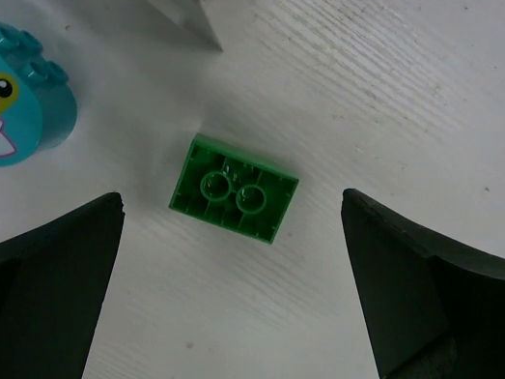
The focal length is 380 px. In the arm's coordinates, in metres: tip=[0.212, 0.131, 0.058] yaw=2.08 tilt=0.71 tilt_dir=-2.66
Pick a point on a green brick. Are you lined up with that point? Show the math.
Green brick: at (229, 189)
Going straight down, the gripper lands at: (232, 189)
Error right in the image: about -0.001 m
Error up in the image: about 0.000 m
Image right, in the arm's axes = (cos(yaw), sin(yaw)) = (cos(2.08), sin(2.08)) = (-0.487, 0.873)
Image up, in the arm's axes = (-sin(yaw), cos(yaw)) = (-0.873, -0.487)
Move = error right * image right + error up * image up = -0.001 * (-0.487, 0.873) + 0.000 * (-0.873, -0.487) = (0.000, -0.001) m
Target = tip + move = (0.212, 0.131) + (0.000, -0.001) = (0.212, 0.130) m
Distance to move = sqrt(0.000^2 + (-0.001)^2) = 0.001 m
Lined up (within 0.02 m)? 0.001 < 0.02, so yes
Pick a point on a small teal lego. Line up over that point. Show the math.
Small teal lego: at (4, 101)
Going straight down, the gripper lands at: (232, 189)
Error right in the image: about -0.085 m
Error up in the image: about 0.039 m
Image right, in the arm's axes = (cos(yaw), sin(yaw)) = (cos(2.08), sin(2.08)) = (-0.487, 0.873)
Image up, in the arm's axes = (-sin(yaw), cos(yaw)) = (-0.873, -0.487)
Move = error right * image right + error up * image up = -0.085 * (-0.487, 0.873) + 0.039 * (-0.873, -0.487) = (0.007, -0.093) m
Target = tip + move = (0.212, 0.131) + (0.007, -0.093) = (0.219, 0.038) m
Distance to move = sqrt(0.007^2 + (-0.093)^2) = 0.093 m
Lined up to begin with (within 0.02 m)? 0.093 >= 0.02, so no
